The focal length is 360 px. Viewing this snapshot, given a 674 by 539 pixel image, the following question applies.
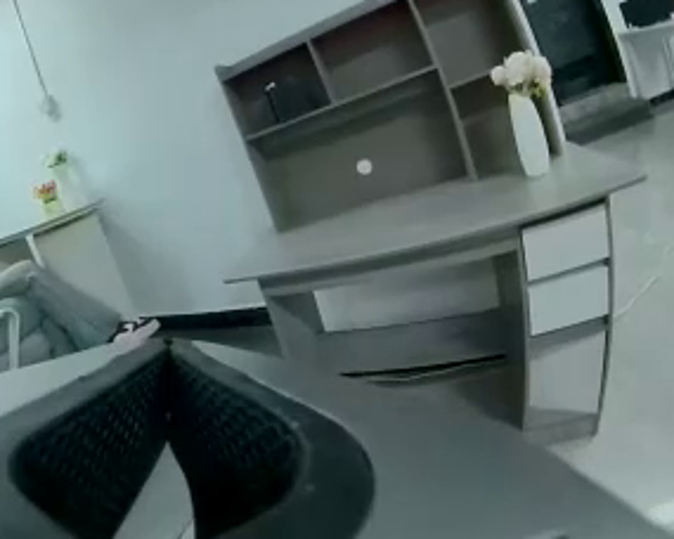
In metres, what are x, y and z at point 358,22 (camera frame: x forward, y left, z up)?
(0.977, -0.120, 0.731)

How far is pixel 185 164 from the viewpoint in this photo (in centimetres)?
128.7

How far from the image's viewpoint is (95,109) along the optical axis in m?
1.216

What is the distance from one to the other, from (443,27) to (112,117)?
1329 mm

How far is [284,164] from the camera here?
1218 millimetres

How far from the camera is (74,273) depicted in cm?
112.0

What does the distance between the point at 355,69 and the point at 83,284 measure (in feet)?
4.112

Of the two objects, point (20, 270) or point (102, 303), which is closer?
point (20, 270)

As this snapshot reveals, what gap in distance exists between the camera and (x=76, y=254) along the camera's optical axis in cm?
112.5

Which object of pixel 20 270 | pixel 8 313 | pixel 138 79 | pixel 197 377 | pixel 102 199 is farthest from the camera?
pixel 102 199

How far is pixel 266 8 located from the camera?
0.990 meters

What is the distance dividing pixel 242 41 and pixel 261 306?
1050 millimetres

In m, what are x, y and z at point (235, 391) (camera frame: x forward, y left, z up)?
(0.092, 0.024, -0.032)

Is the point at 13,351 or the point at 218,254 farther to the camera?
the point at 218,254

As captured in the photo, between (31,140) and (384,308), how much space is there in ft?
6.214

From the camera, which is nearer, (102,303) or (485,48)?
(485,48)

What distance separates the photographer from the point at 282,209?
124.2 cm

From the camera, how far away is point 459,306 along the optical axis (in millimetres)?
1312

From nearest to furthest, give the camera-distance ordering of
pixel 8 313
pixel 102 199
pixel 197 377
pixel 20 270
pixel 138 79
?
pixel 197 377, pixel 8 313, pixel 20 270, pixel 138 79, pixel 102 199

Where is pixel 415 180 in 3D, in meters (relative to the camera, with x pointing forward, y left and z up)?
(1.194, -0.258, 0.271)

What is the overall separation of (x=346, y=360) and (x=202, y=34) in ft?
4.072

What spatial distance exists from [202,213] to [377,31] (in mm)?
939

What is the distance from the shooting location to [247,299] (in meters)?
1.526
